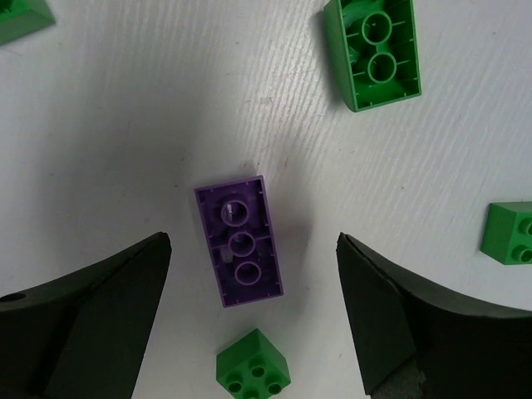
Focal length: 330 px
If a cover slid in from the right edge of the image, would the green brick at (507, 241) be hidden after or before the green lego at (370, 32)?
before
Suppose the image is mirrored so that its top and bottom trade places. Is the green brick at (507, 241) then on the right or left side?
right
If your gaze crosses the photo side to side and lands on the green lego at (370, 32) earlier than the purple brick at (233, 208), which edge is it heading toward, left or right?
left
